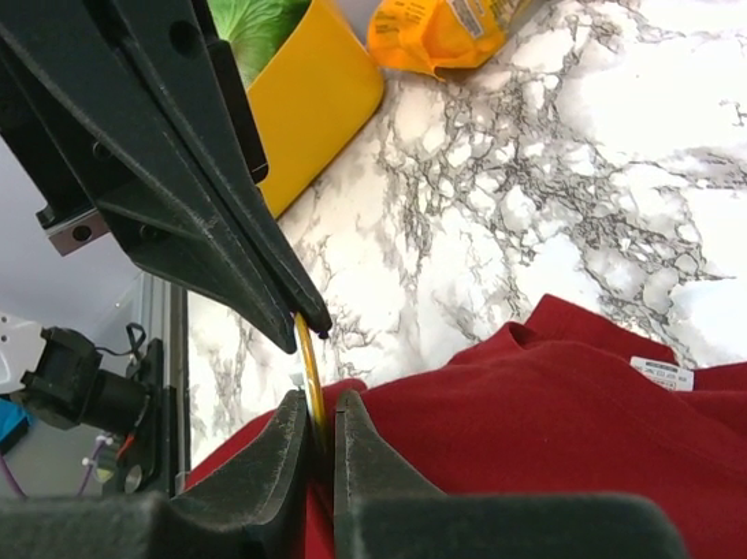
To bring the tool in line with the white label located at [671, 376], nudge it right.
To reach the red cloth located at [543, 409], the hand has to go right.
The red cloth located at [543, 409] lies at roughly 8 in from the camera.
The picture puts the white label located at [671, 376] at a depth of 9 in.
